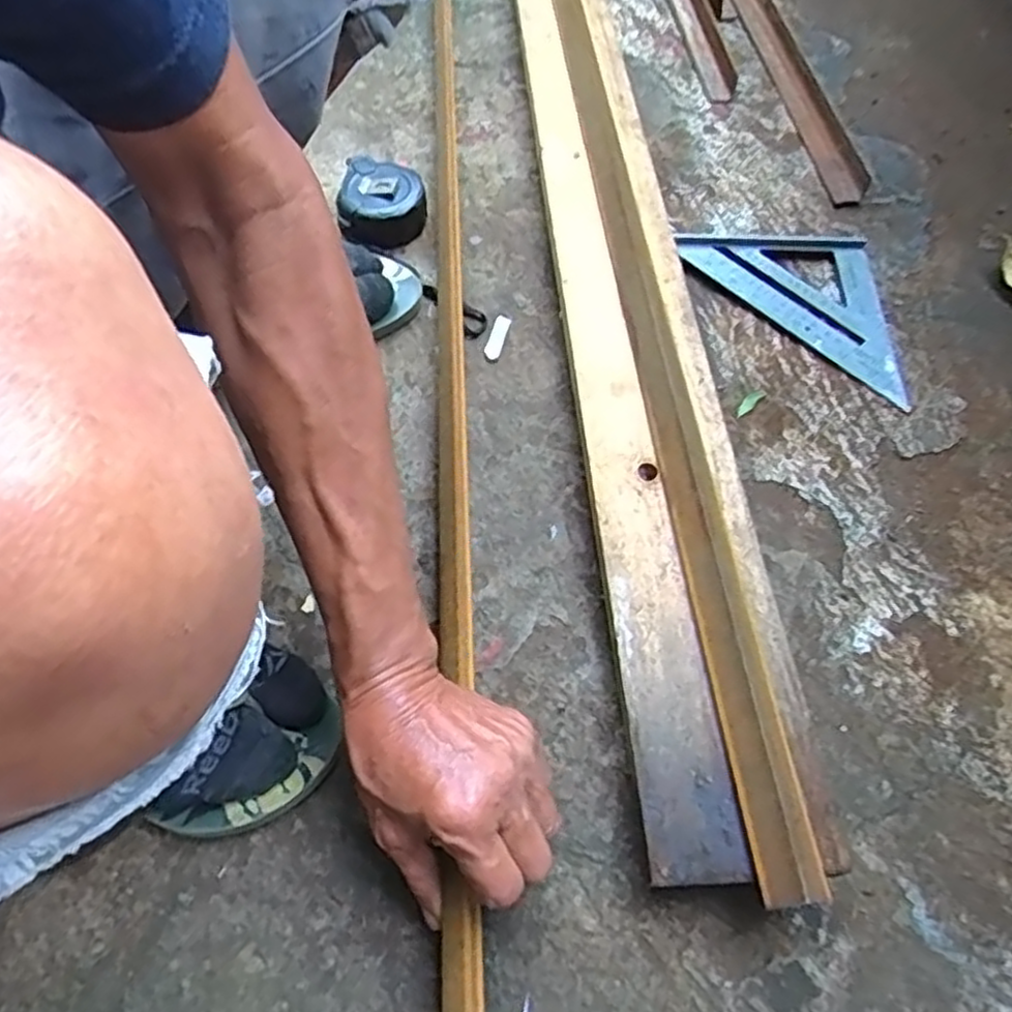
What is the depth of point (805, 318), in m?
0.600
